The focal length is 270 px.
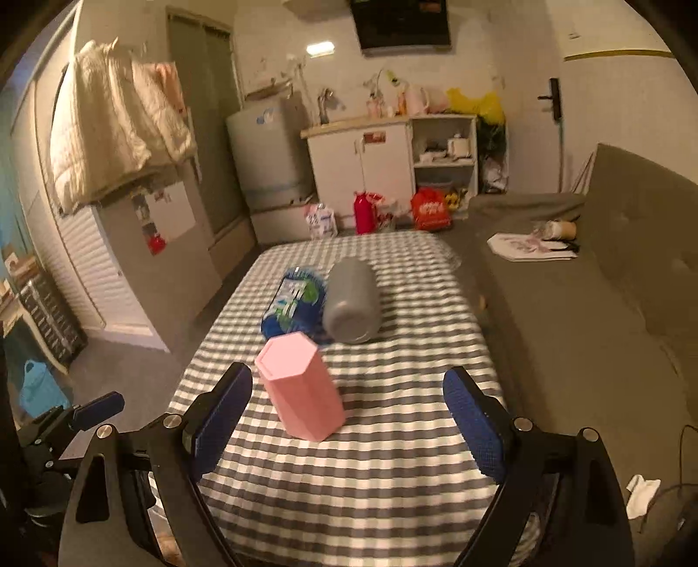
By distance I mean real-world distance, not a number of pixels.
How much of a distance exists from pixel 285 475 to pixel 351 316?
0.185 metres

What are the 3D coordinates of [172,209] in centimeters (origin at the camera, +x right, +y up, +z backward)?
(-96.6, 45.8, -119.7)

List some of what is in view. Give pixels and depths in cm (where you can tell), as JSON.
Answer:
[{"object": "cup", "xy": [301, 387], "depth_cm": 19.5}, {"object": "grey bottle", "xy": [352, 305], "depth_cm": 30.3}, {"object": "grey sofa", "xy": [588, 331]}, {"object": "blue packet", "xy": [294, 300], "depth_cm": 32.1}]

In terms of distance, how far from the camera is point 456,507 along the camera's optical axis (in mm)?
153

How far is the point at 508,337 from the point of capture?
24.61 inches

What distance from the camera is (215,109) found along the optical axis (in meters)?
1.481

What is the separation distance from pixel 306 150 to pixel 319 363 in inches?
80.64

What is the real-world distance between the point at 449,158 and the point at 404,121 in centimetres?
46.4

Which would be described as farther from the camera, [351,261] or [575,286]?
[575,286]

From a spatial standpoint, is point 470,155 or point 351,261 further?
point 470,155

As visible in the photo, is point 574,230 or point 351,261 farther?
point 574,230

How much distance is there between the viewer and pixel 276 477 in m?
0.201

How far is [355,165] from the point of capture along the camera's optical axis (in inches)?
69.27

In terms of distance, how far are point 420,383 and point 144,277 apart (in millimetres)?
1290

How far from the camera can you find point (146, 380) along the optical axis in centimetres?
99.5

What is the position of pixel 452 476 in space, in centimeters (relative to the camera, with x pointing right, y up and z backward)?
(8.9, -15.6, -17.8)

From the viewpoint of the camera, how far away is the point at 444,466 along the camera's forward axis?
0.617ft

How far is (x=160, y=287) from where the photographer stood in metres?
1.107
